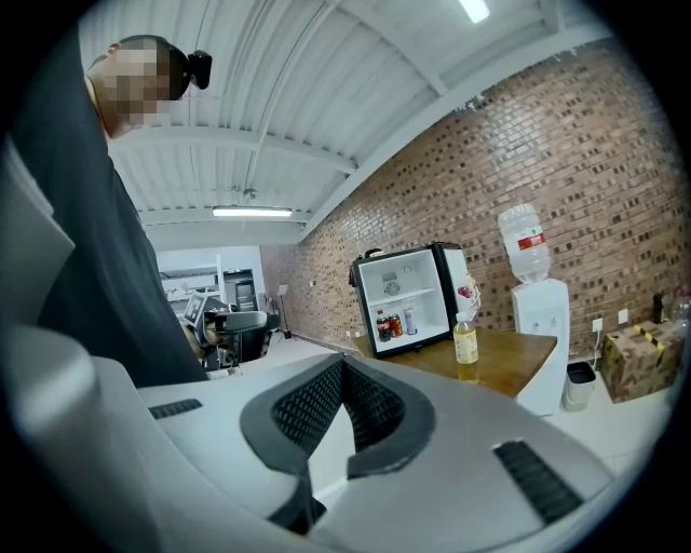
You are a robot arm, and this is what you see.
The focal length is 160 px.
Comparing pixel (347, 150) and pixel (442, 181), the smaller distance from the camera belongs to pixel (442, 181).
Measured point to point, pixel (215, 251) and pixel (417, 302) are 7.06 meters apart.
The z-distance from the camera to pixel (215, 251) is 5.30 meters.
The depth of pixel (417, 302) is 0.91 meters.
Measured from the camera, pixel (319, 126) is 1.48 meters away.
